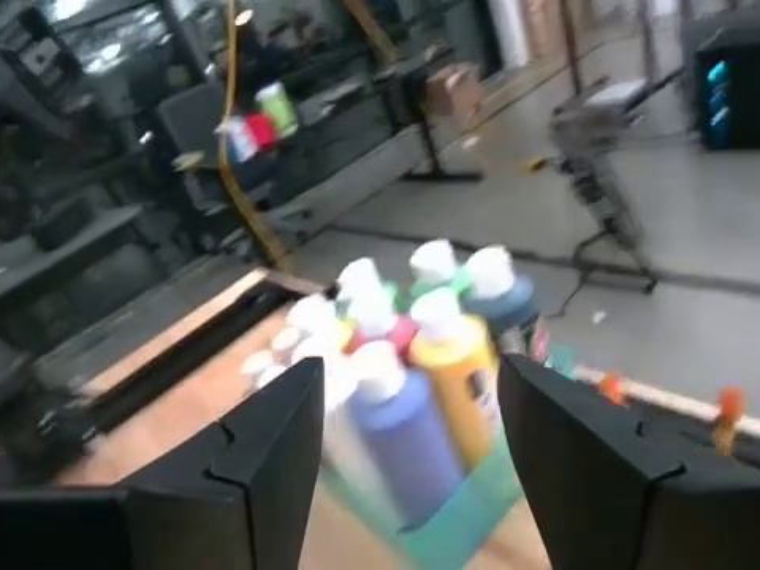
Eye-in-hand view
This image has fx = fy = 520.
Calculate the gripper-frame translation, excluding approach, that aligns the gripper with the green tray at pixel column 440, row 545. Answer in a sentence. Relative to where the gripper currently aims, the green tray at pixel column 440, row 545 lies 32 mm right and 208 mm down.
How far in the gripper's pointing direction does the green tray at pixel column 440, row 545 lie beyond the fingertips? Answer in a sentence. The approach-axis offset between the TCP and the green tray at pixel column 440, row 545 is 145 mm.
